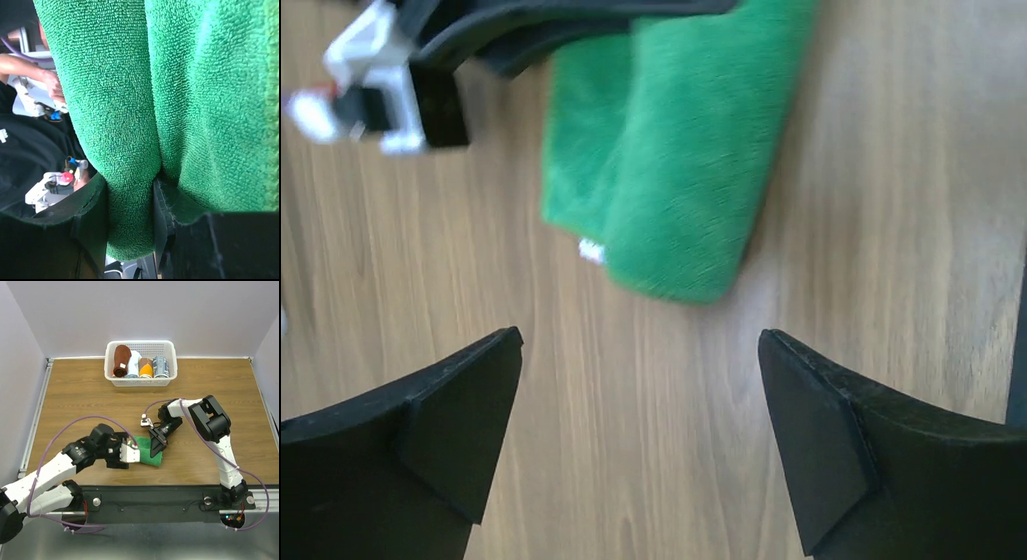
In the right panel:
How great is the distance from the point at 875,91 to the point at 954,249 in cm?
7.0

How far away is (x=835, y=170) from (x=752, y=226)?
0.139 ft

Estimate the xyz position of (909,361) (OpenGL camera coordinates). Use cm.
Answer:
(10.8, -3.2, -19.3)

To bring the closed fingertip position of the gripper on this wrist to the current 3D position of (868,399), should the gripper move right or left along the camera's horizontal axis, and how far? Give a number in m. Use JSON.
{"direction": "right", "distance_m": 0.046}

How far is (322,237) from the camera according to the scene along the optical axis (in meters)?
0.353

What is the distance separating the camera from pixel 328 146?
1.090 feet

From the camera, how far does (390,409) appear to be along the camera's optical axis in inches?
3.24

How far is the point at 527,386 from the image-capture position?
0.945 feet

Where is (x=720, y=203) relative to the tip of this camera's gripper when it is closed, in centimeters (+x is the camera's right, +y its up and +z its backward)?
(3.0, 4.8, -2.7)

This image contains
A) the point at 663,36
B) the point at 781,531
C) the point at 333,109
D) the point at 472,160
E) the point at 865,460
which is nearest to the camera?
the point at 865,460

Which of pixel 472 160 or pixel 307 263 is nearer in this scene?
pixel 472 160

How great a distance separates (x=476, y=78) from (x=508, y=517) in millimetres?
288

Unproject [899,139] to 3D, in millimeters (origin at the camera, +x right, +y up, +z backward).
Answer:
(97, 59, -181)

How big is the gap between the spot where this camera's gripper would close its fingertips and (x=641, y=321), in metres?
0.096

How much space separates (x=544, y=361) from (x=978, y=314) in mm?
223

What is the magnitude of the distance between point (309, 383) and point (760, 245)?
1.359 feet

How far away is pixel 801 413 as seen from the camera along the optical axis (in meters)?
0.111

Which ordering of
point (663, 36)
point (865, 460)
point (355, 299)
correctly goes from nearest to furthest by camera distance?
point (865, 460)
point (663, 36)
point (355, 299)

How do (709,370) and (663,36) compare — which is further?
(709,370)

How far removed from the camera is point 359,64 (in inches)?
7.52

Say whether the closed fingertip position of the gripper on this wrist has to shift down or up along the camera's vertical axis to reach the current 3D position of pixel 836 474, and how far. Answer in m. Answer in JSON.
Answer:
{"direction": "down", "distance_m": 0.021}

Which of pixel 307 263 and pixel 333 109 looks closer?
pixel 333 109

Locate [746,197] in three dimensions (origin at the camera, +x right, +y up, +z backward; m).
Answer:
(0.035, 0.035, -0.179)

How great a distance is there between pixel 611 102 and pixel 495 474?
255 millimetres

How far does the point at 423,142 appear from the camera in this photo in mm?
212

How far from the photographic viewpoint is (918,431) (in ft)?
0.215

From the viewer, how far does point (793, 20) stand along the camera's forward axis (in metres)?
0.159
